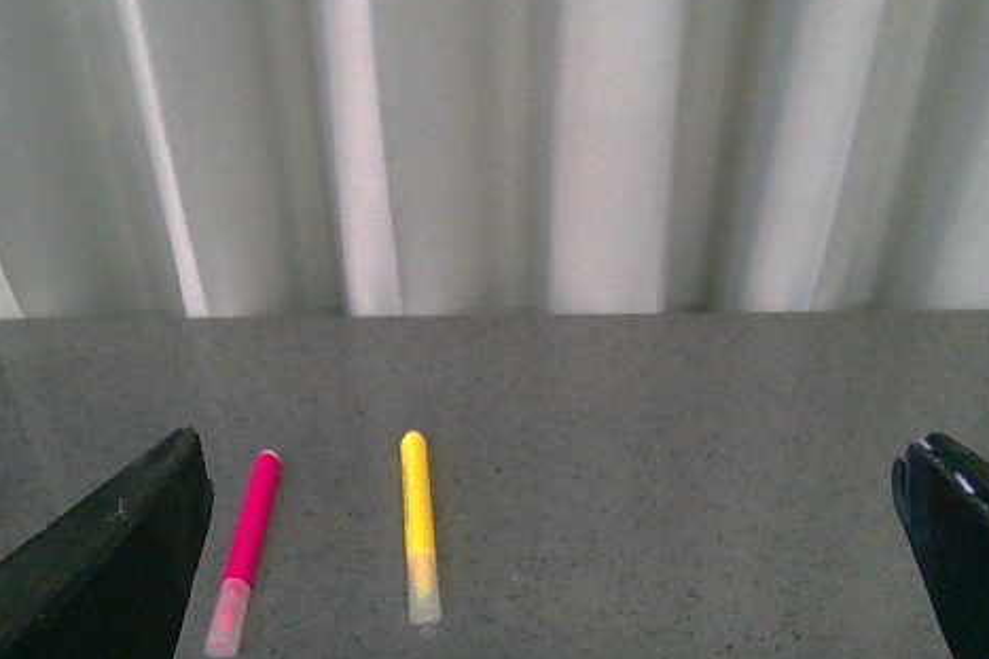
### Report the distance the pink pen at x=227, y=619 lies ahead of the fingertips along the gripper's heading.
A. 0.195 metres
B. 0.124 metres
A.

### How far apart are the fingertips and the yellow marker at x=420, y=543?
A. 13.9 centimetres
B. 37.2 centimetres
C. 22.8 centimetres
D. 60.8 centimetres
B.

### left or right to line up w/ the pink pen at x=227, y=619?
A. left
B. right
A.

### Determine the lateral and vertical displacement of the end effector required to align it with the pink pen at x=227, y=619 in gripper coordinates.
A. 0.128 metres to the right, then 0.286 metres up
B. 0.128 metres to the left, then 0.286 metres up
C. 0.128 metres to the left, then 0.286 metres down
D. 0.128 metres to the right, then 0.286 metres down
C.

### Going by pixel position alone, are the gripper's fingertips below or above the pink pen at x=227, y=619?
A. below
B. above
B.

